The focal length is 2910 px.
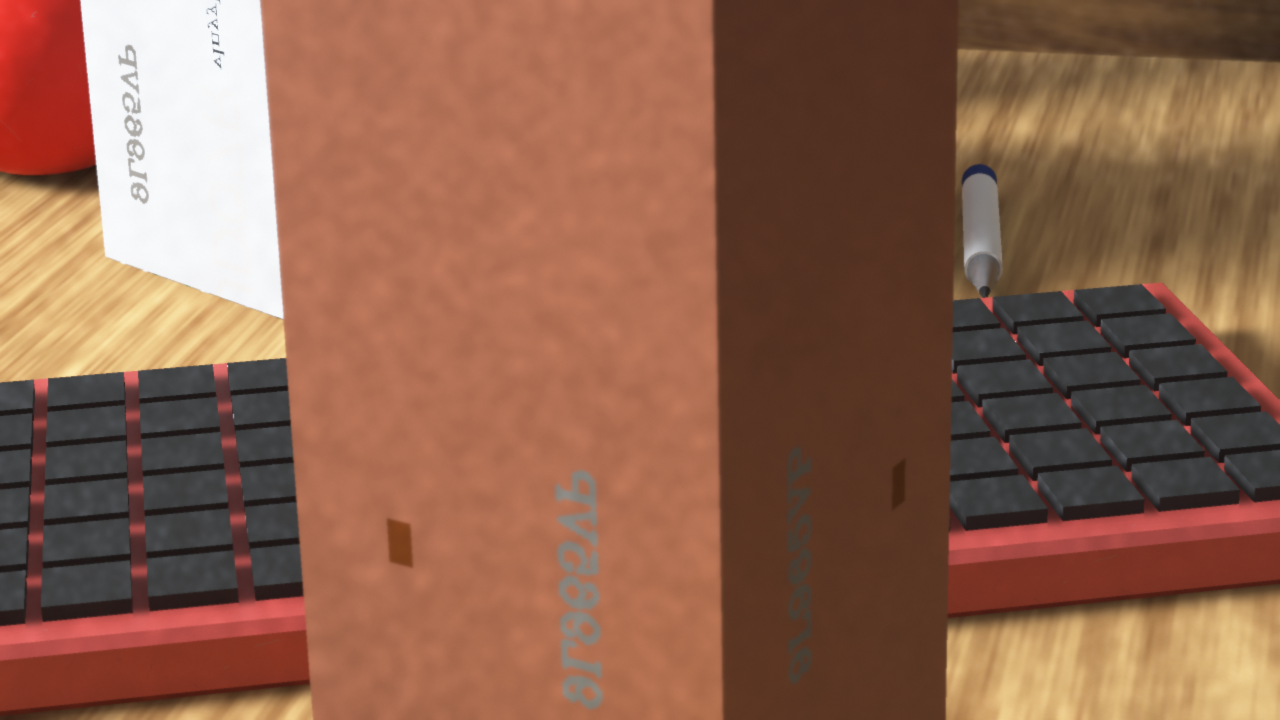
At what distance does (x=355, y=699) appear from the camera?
16.31 inches

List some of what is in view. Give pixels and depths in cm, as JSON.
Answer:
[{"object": "pen", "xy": [981, 228], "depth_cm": 72.1}]

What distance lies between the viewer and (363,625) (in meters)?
0.409

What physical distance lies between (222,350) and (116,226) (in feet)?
0.232

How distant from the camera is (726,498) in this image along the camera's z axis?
1.212 feet

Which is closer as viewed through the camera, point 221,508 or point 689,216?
point 689,216

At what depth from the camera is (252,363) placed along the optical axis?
0.628 meters

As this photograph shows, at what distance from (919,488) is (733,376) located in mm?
64

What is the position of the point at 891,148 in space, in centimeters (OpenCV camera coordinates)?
(3.4, -2.8, 39.2)

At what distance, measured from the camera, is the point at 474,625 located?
39.7 centimetres

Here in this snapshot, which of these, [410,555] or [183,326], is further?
[183,326]

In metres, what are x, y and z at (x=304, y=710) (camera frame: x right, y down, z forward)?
(-0.060, 0.062, 0.518)

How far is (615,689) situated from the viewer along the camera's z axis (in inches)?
15.26

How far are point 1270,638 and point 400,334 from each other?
0.709 feet

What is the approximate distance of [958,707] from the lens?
51.4 cm

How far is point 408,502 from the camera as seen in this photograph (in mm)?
396

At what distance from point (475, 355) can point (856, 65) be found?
6.2 centimetres

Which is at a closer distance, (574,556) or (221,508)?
(574,556)
